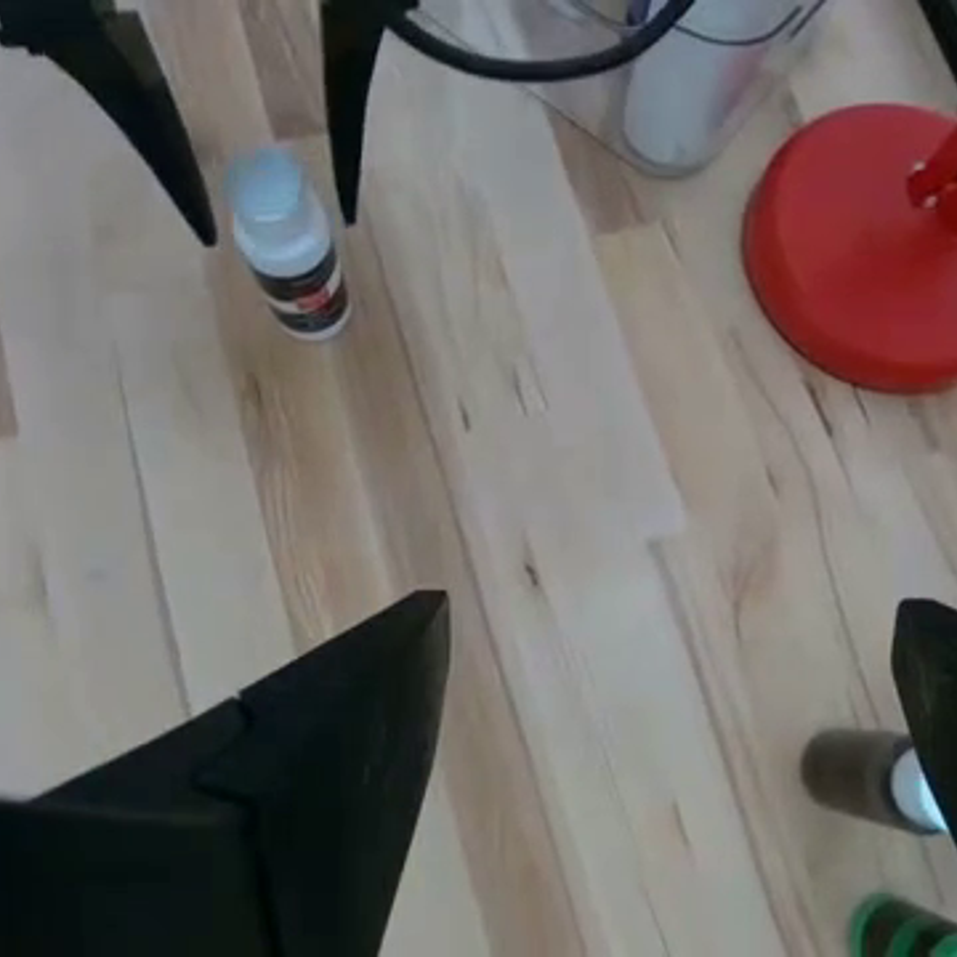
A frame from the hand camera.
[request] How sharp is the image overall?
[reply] Somewhat soft and blurry
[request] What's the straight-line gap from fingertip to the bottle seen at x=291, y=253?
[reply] 10.1 inches
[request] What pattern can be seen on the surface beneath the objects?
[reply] It has light wooden planks with visible grain and a few dark streaks and knots.
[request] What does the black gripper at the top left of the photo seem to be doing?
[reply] It seems to be reaching around a small white-capped bottle, perhaps to pick it up.
